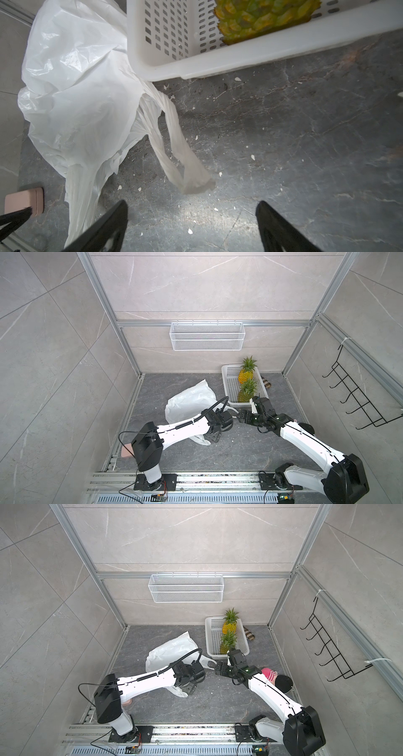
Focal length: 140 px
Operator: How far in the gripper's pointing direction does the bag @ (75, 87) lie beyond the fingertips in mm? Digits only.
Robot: 233
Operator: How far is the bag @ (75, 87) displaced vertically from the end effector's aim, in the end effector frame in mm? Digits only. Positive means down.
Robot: -25
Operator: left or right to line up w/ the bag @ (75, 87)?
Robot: left
